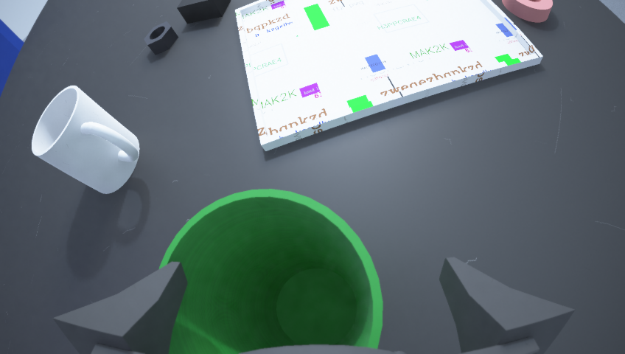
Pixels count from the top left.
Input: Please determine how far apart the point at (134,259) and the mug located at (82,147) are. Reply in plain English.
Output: Somewhere around 4.3 inches.
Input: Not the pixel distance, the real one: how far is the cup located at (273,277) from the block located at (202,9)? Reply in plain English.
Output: That's roughly 13.2 inches.
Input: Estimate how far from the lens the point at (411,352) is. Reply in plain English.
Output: Looks like 6.7 inches.
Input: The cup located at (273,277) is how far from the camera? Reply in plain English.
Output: The depth is 7.3 inches.
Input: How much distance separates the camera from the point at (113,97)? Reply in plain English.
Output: I'd estimate 13.4 inches.
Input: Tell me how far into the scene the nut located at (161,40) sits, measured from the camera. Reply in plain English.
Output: I'd estimate 13.2 inches.
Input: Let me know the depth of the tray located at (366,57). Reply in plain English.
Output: I'd estimate 10.5 inches.
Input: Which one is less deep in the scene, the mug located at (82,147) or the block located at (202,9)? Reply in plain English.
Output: The mug, I think.
